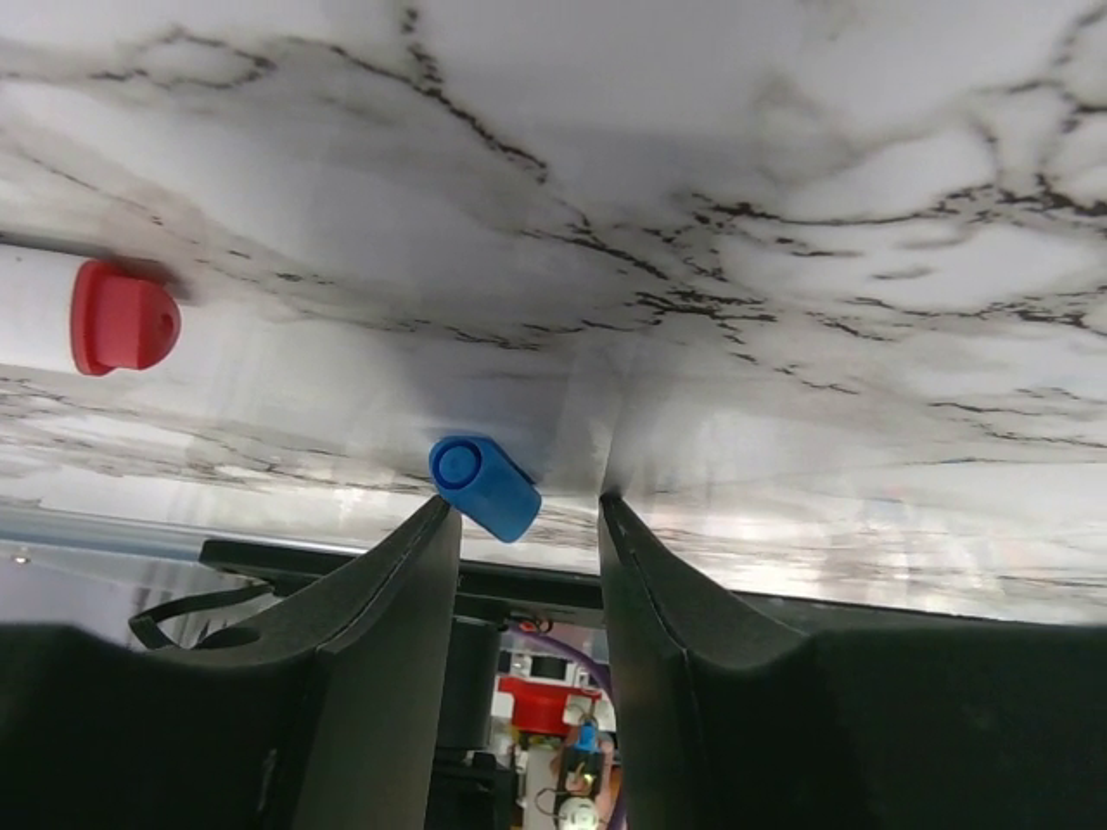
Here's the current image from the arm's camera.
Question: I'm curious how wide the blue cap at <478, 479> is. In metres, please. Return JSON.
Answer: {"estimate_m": 0.013}

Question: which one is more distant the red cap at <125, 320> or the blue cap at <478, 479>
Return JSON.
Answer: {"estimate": "blue cap"}

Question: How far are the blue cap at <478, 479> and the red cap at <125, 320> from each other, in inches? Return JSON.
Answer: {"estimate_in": 2.3}

